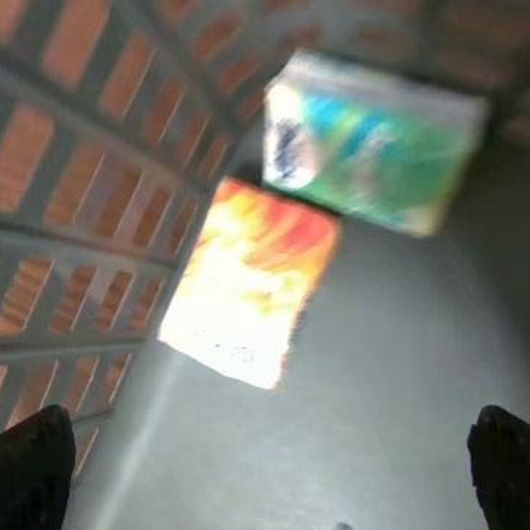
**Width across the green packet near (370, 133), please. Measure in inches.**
Approx. 2.9 inches

